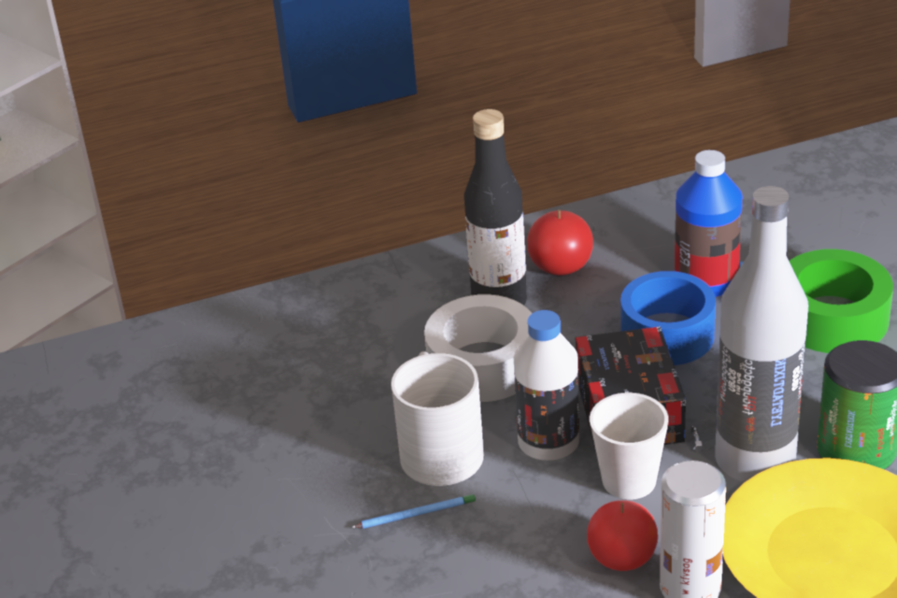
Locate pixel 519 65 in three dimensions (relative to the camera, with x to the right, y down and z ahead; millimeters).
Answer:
(172, -561, 4080)

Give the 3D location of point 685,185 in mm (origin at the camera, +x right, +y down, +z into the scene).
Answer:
(248, -119, 1772)

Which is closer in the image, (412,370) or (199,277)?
(412,370)

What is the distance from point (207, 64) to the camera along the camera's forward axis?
164.77 inches

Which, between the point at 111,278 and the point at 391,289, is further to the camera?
the point at 111,278

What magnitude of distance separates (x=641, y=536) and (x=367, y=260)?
562 millimetres

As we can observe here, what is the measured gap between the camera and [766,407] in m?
1.532

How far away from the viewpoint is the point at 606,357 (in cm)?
166.3

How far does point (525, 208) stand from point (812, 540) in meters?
2.128

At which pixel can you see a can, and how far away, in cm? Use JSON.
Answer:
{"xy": [859, 404], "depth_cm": 153.3}

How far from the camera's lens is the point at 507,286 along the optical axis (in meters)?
1.793

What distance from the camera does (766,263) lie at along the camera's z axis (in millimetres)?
1460

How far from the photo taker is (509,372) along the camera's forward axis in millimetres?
1693

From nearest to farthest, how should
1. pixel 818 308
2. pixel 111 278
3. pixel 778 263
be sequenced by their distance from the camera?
pixel 778 263 < pixel 818 308 < pixel 111 278

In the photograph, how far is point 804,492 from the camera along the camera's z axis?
1.563 m

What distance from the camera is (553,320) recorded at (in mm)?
1566

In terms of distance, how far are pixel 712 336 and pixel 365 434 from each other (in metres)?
0.372

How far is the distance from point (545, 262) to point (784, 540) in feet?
1.468

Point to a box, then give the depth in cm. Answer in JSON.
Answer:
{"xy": [631, 373], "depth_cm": 164.1}
